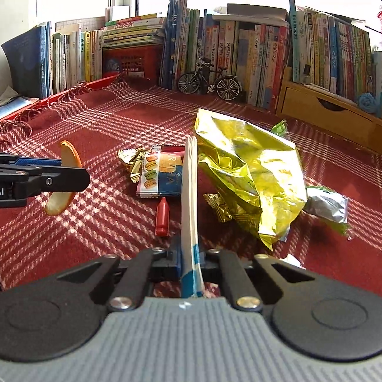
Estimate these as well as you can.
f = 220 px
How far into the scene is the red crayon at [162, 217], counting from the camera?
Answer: about 20.5 cm
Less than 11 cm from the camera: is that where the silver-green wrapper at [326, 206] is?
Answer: no
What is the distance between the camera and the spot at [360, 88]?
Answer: about 39.2 cm
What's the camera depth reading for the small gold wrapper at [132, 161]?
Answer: about 26.1 cm
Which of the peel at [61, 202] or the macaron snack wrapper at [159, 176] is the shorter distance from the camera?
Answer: the peel
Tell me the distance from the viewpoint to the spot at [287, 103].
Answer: about 47.3 cm
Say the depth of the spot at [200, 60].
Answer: about 53.6 cm
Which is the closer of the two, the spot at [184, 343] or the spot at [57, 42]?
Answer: the spot at [184, 343]
